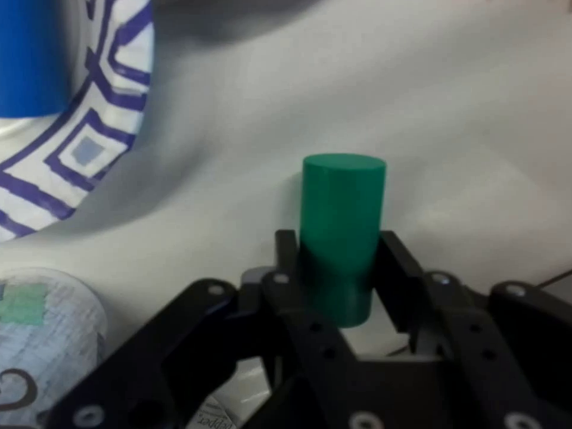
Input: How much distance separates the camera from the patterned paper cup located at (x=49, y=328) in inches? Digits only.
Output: 6.1
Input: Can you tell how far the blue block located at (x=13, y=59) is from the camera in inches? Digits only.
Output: 5.0
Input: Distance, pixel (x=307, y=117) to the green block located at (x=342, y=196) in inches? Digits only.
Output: 1.7
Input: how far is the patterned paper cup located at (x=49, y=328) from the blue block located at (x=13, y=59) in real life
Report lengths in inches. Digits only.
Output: 3.7
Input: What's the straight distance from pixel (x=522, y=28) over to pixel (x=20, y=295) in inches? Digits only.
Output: 8.6
